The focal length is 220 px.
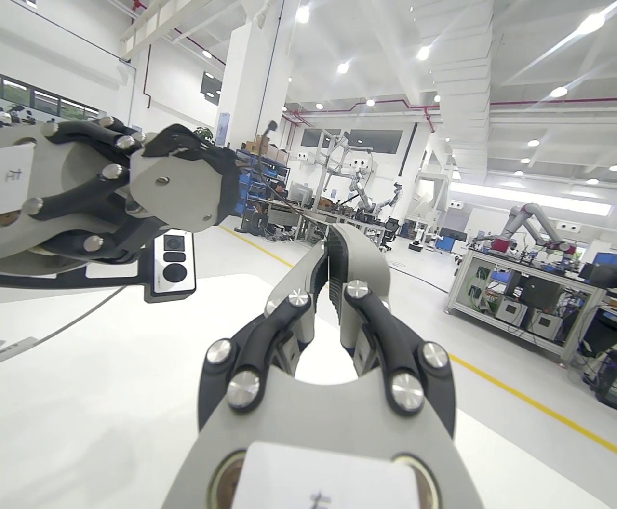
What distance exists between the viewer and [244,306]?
1.991ft

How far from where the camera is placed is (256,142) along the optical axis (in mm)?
5239

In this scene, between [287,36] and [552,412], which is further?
[287,36]

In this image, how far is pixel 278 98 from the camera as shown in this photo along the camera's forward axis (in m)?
5.821

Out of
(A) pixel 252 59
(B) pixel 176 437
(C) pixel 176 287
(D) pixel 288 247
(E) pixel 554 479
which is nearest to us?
(C) pixel 176 287

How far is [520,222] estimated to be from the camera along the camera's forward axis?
285.3cm

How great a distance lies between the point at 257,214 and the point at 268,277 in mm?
1995

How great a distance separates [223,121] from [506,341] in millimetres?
6853

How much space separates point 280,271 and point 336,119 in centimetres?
894.3

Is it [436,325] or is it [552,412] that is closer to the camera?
[552,412]

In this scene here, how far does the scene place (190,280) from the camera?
0.213 m

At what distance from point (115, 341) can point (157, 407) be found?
0.171 metres

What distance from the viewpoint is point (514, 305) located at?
8.493ft

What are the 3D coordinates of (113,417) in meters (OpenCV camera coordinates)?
(-0.283, 0.237, 0.282)

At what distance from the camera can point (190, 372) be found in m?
0.373

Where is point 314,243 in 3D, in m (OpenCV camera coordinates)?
(-0.291, 0.109, 4.854)

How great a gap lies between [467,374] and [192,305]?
219.5 centimetres

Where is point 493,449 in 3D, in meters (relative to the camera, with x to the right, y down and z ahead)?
(0.301, 0.382, 0.387)

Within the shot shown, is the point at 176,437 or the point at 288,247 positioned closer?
the point at 176,437

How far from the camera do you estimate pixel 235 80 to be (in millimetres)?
5090

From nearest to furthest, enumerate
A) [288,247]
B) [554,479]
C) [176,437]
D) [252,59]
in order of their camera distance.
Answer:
[176,437] → [554,479] → [288,247] → [252,59]

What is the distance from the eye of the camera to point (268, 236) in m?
4.238

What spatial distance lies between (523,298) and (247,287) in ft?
11.572
